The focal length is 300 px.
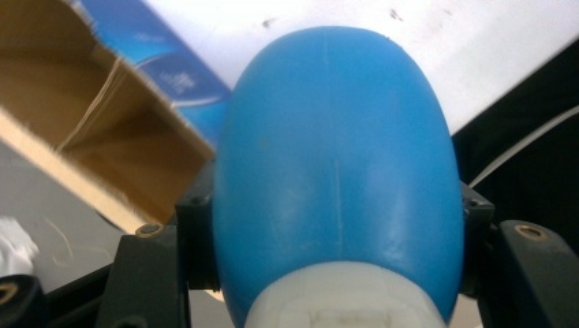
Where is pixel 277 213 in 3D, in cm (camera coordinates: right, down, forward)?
(-0.2, 1.1, 6.4)

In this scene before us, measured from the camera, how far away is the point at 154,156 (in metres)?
0.319

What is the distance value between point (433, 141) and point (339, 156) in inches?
0.97

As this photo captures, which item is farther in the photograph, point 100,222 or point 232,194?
point 100,222

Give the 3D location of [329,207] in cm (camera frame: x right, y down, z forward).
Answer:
(0.9, 0.9, 6.2)

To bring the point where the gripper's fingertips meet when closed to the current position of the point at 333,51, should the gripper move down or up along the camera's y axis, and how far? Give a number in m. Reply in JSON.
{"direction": "up", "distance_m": 0.036}

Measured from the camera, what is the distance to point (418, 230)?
63 millimetres

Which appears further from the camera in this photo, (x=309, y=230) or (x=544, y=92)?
(x=544, y=92)

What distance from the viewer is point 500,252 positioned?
6.9 centimetres

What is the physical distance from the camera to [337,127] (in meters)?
0.067

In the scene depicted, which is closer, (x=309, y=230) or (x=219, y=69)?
(x=309, y=230)

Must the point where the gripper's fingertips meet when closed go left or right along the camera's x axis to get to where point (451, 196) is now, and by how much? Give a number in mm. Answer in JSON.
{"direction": "right", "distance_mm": 28}

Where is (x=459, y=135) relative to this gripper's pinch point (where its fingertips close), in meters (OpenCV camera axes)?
(0.264, -0.051, 0.359)

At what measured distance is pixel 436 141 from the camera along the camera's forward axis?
0.071 meters

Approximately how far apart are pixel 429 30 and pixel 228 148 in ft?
1.129

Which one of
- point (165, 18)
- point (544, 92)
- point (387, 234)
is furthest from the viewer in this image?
point (544, 92)

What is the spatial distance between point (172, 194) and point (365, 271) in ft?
0.913

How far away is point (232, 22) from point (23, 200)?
129.4 cm

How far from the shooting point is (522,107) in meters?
0.441

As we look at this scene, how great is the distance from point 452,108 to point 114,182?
0.377 m

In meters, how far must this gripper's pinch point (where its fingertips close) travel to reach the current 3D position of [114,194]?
0.204

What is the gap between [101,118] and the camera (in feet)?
0.818

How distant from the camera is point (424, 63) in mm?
345

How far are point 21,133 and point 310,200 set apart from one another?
0.871 feet

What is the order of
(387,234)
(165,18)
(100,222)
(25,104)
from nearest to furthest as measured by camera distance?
(387,234)
(25,104)
(165,18)
(100,222)

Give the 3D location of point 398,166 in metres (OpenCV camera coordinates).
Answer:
(0.024, 0.001, 0.065)

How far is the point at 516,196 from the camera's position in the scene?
440 millimetres
